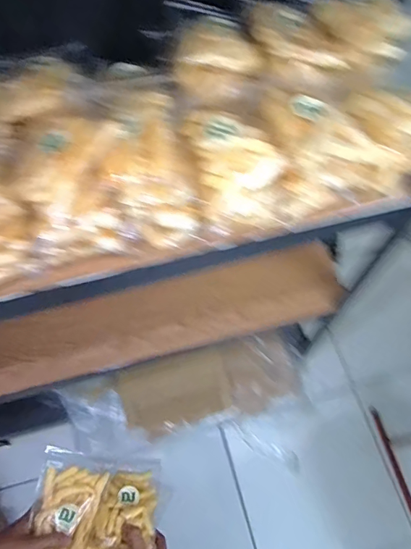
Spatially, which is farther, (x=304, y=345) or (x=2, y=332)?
(x=304, y=345)

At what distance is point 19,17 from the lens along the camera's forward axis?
660 millimetres

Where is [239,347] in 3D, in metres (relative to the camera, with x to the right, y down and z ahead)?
(0.082, 0.174, 1.017)

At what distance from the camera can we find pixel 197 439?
1.20m

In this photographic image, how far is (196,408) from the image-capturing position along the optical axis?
101.4cm

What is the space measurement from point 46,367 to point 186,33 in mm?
626

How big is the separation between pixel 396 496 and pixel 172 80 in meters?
1.23

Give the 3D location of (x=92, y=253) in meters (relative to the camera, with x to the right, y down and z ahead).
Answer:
(-0.121, -0.023, 0.457)

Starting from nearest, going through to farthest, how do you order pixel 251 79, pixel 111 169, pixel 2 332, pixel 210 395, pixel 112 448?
pixel 111 169
pixel 251 79
pixel 2 332
pixel 210 395
pixel 112 448

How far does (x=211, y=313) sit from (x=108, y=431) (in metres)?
0.52

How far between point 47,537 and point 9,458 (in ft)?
2.60

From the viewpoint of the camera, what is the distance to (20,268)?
444mm

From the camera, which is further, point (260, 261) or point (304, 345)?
point (304, 345)

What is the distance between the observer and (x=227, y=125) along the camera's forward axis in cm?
41.1

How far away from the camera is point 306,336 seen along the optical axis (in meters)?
1.13

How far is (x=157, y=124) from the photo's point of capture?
436mm

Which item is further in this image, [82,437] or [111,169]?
[82,437]

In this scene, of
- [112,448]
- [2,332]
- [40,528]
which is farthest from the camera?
[112,448]

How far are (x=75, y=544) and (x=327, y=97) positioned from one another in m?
0.61

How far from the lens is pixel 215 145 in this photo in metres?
0.41

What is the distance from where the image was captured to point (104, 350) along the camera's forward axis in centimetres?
81.0

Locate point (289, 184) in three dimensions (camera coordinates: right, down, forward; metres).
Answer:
(0.087, -0.092, 0.443)

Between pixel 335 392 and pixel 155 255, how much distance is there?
994mm
